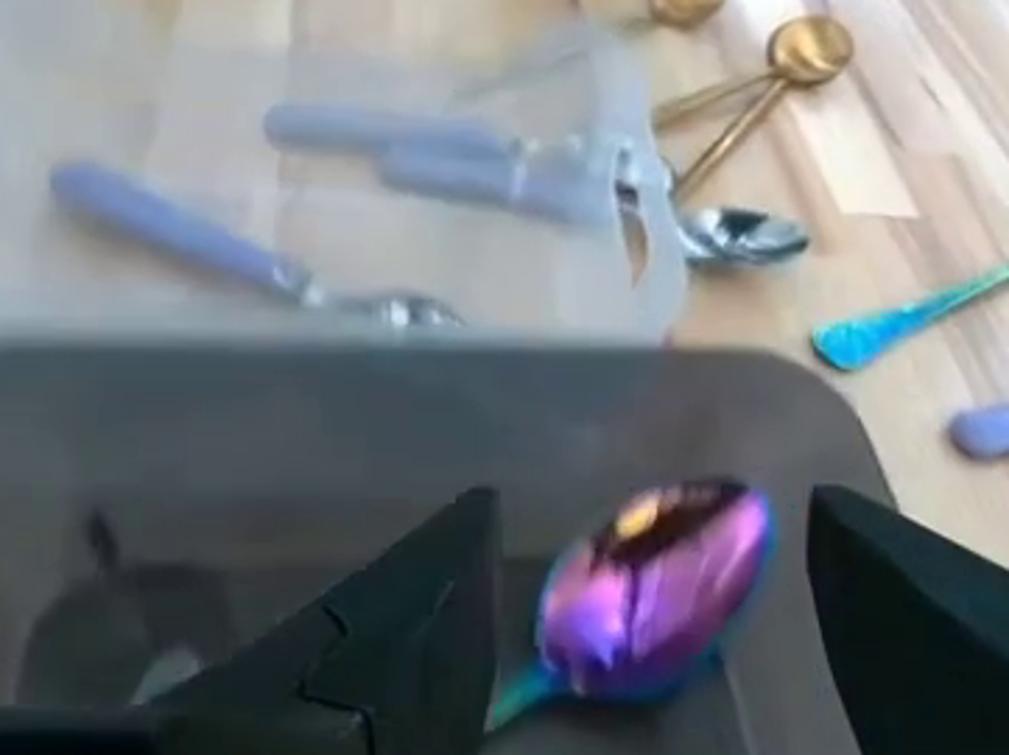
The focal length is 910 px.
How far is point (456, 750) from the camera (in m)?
0.082
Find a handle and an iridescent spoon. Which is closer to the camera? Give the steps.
Handle: at (96, 191), depth ≈ 29.4 cm
Iridescent spoon: at (649, 591), depth ≈ 20.6 cm
Compare the depths: 20.6 < 29.4
Closer to the camera: iridescent spoon
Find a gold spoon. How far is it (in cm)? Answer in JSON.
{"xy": [809, 40], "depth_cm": 44.4}
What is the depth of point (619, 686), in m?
0.212
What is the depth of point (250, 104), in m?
0.351
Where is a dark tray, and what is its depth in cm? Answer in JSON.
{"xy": [258, 459], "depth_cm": 21.0}
